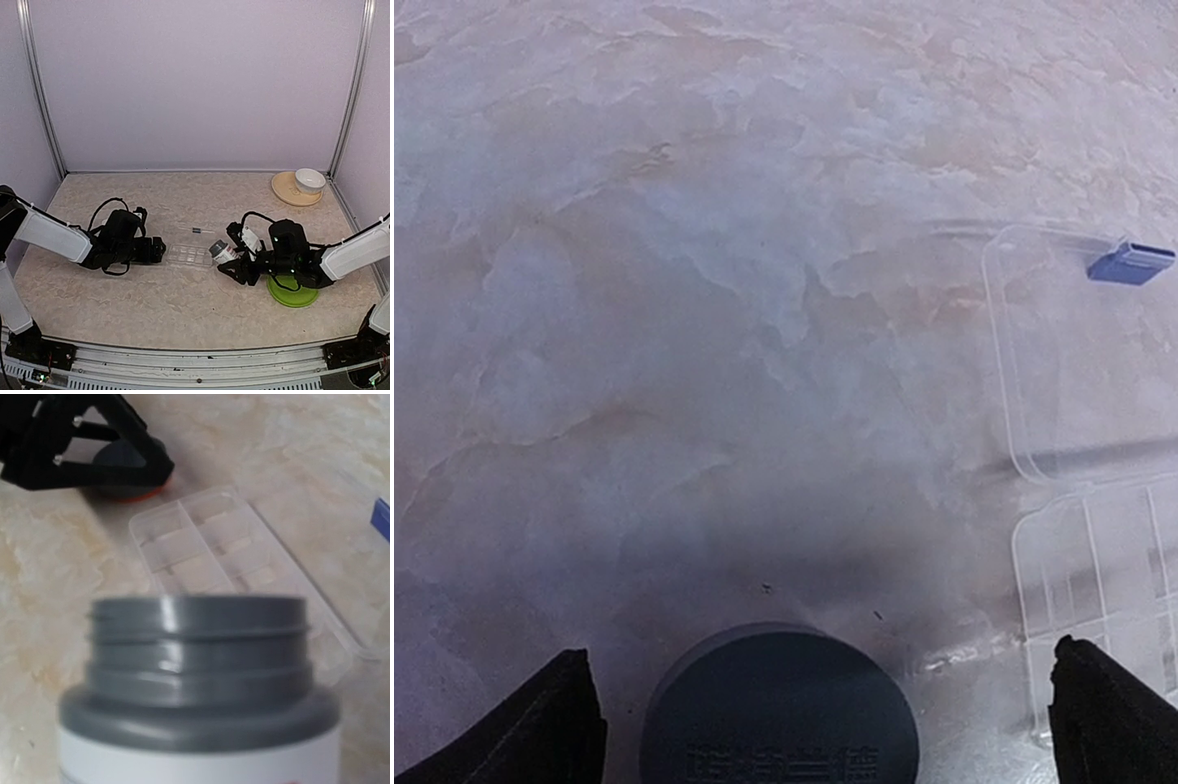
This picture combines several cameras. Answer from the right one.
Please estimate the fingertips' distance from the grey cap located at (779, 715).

The grey cap located at (779, 715) is 1.1 centimetres away.

